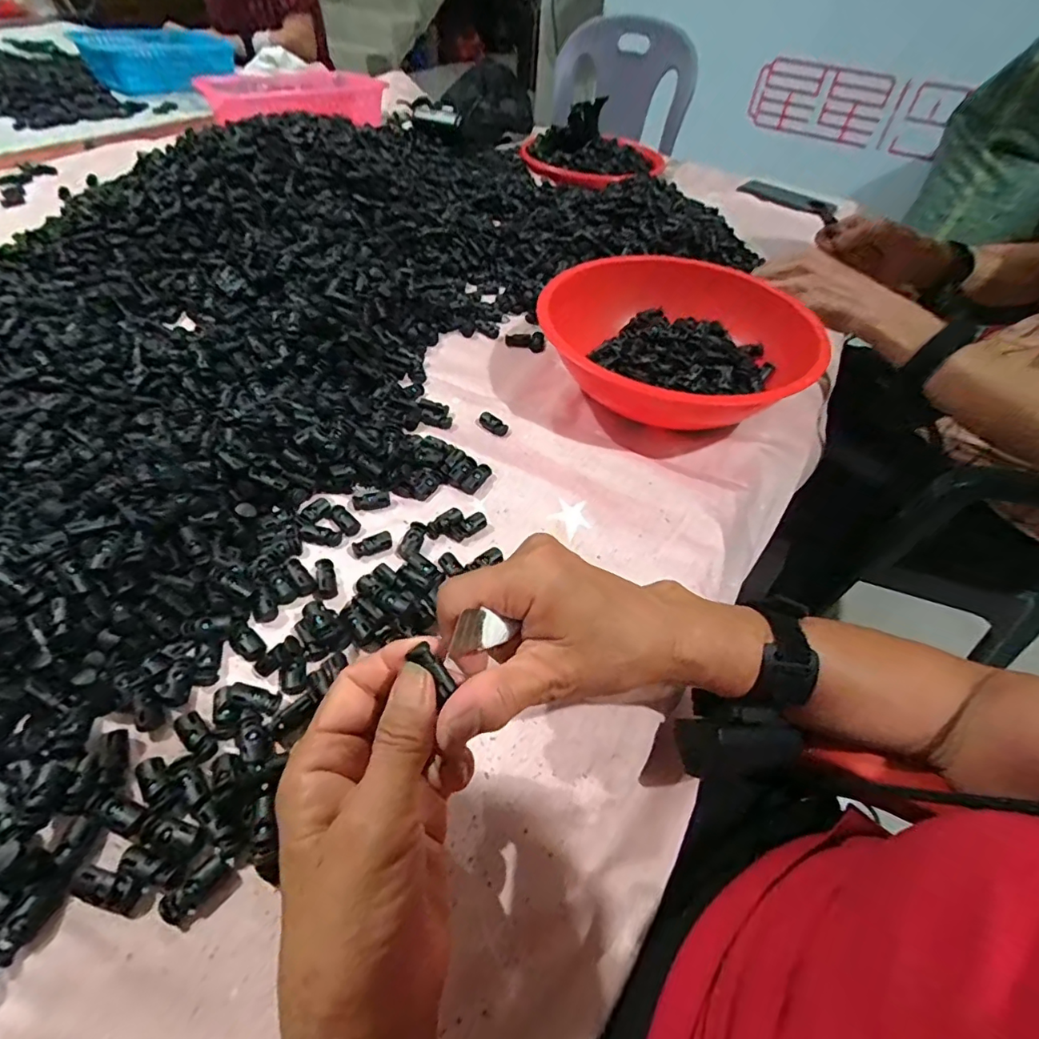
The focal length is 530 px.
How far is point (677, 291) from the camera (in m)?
0.470
